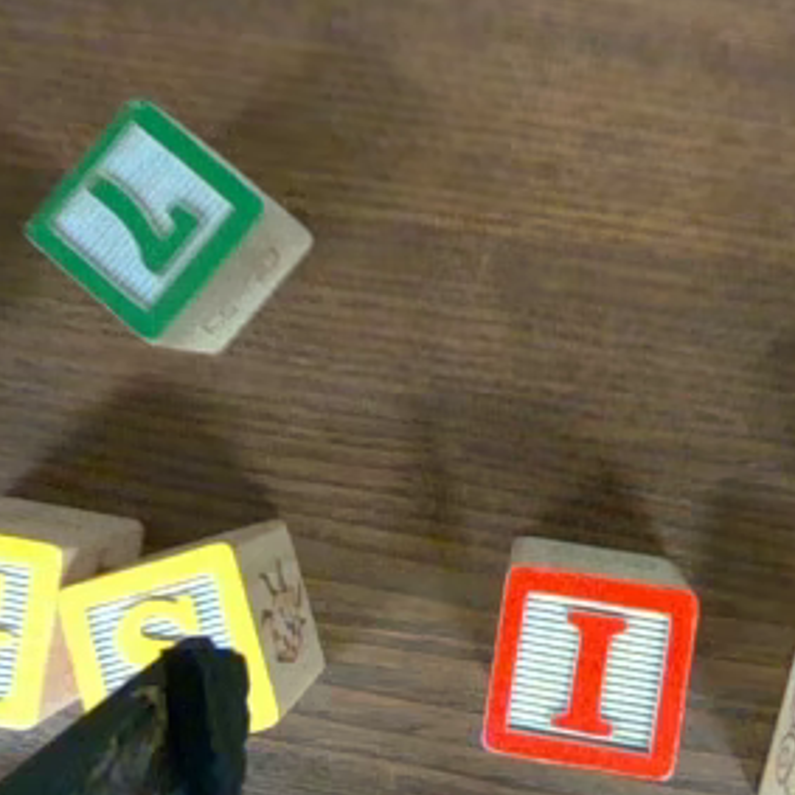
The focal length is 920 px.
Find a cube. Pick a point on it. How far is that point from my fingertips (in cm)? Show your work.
Where the fingertips would meet: pixel (502, 684), depth ≈ 9.5 cm
Cube: pixel (602, 602), depth ≈ 14.1 cm
Forward = object depth - fingertip depth = 14.1 - 9.5 = 4.6 cm
Right of the fingertips ≈ 1.5 cm
Down from the fingertips ≈ 0.4 cm
Distance = sqrt(forward^2 + right^2 + down^2) = sqrt(4.6^2 + 1.5^2 + 0.4^2) = 4.9 cm
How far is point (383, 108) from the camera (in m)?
0.179
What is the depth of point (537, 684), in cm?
14.1
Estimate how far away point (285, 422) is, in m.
0.177
